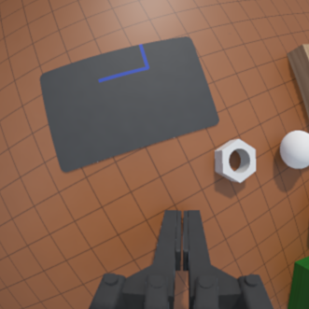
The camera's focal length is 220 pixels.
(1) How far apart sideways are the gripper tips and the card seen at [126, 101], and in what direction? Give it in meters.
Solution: Left 0.028m.
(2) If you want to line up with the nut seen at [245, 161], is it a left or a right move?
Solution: Right.
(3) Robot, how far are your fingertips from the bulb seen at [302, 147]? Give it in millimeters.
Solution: Approximately 75mm.
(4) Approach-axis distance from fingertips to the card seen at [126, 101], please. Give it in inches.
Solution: Approximately 0.7in.
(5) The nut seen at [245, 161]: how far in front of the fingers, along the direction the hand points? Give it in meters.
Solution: Approximately 0.019m.
